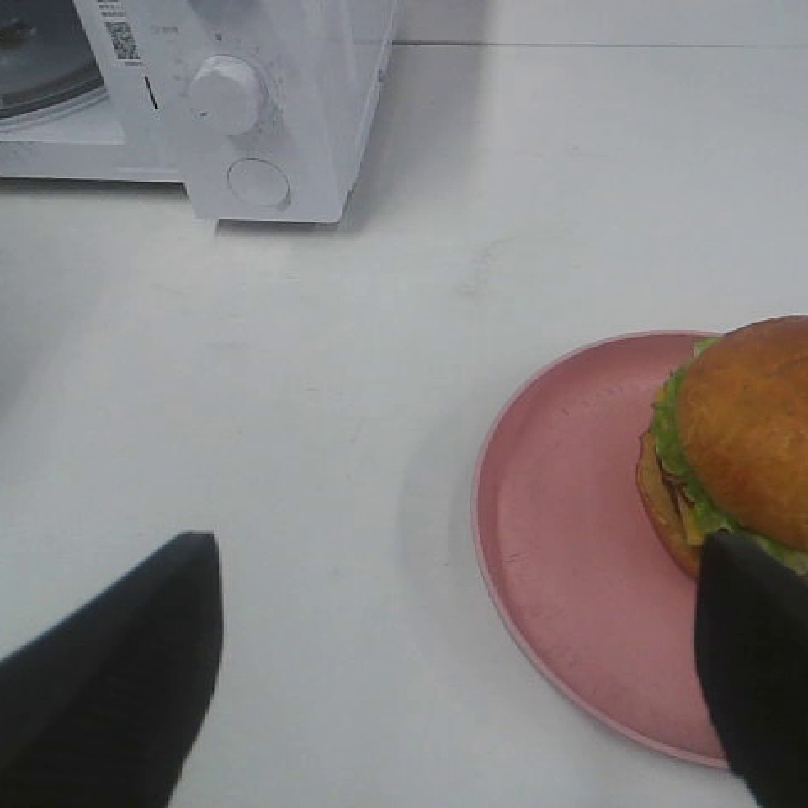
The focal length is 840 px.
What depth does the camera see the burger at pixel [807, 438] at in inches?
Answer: 12 inches
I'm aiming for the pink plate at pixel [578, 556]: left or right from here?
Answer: Right
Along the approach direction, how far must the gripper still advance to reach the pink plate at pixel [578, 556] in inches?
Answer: 9 inches
